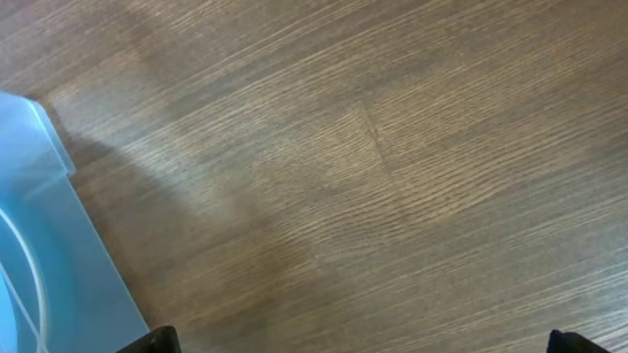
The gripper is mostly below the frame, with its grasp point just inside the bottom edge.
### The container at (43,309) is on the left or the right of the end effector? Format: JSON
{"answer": "left"}

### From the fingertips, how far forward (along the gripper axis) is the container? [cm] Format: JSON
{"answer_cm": 14.0}

